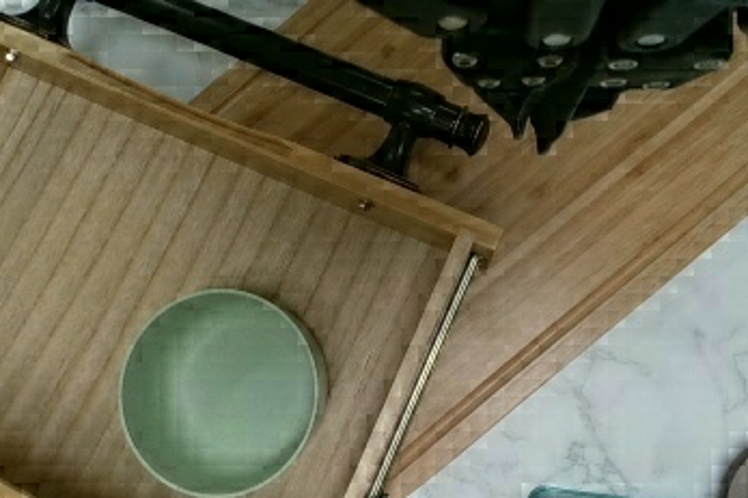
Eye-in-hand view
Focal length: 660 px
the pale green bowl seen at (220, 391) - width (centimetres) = 11.6
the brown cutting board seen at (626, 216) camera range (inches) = 16.8
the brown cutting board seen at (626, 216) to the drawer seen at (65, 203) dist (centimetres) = 36.7
